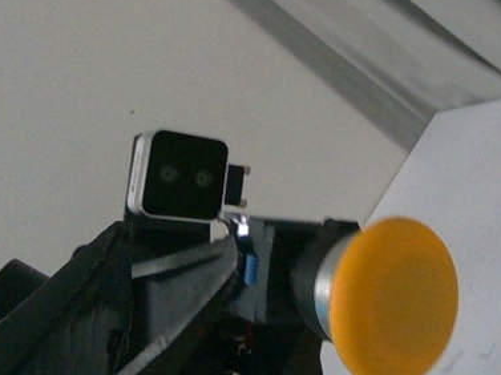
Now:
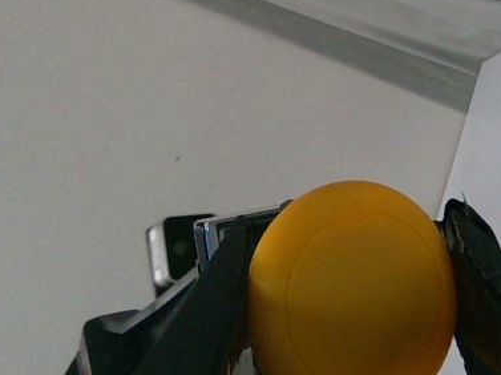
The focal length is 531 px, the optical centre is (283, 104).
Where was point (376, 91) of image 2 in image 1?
[336, 108]
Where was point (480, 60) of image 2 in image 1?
[435, 110]
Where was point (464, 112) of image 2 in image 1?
[407, 151]
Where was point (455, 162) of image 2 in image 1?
[385, 194]
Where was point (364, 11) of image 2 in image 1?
[350, 31]
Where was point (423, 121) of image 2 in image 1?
[368, 148]
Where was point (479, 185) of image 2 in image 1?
hidden
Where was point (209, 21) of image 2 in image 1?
out of view
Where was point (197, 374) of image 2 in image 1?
on the gripper
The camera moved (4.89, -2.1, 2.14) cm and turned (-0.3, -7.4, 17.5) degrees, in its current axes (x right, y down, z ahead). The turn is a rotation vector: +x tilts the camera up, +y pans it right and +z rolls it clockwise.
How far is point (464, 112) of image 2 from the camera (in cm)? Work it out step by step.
Match in image 1: (407, 151)
Lens distortion: small
With the camera's turn undone = (407, 151) rotated by (0.3, 7.4, -17.5) degrees = (489, 98)
Shift in x = 489 - 464 = 25 px
Pixels from centre = 489 - 283 = 206 px
Depth = (focal length * move right - pixels from centre * move ahead) / shift = (531 * 4.89 - 206 * 2.14) / 25 = (2596.59 - 440.84) / 25 = 2155.75 / 25 = 86.2 cm
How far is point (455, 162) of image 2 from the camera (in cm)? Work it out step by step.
Match in image 1: (385, 194)
Lens distortion: small
With the camera's turn undone = (385, 194) rotated by (0.3, 7.4, -17.5) degrees = (480, 148)
Shift in x = 480 - 455 = 25 px
Pixels from centre = 480 - 283 = 197 px
Depth = (focal length * move right - pixels from centre * move ahead) / shift = (531 * 4.89 - 197 * 2.14) / 25 = (2596.59 - 421.58) / 25 = 2175.01 / 25 = 87.0 cm
